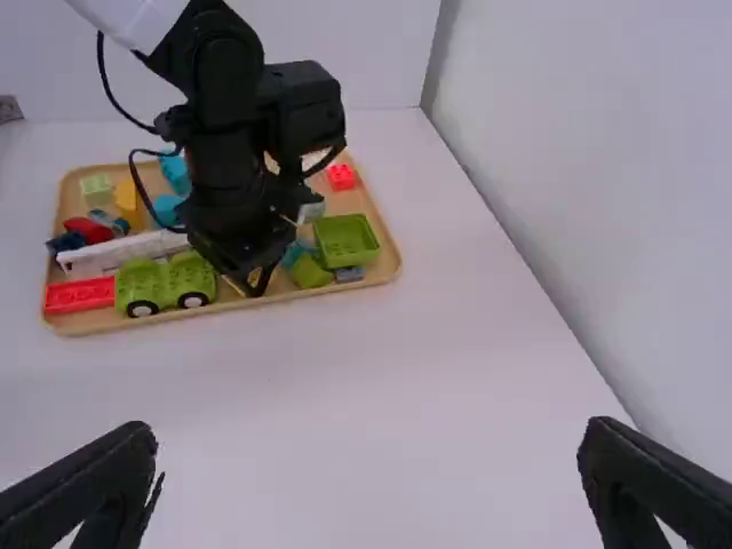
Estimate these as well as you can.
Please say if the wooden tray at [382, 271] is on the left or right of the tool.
right
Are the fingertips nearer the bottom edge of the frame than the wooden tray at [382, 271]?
yes
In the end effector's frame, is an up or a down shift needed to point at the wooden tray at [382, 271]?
down
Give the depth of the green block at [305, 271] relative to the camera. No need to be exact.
49 cm
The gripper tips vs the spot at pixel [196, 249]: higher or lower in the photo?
lower
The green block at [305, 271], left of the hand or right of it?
left
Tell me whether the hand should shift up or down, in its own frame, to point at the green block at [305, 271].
down
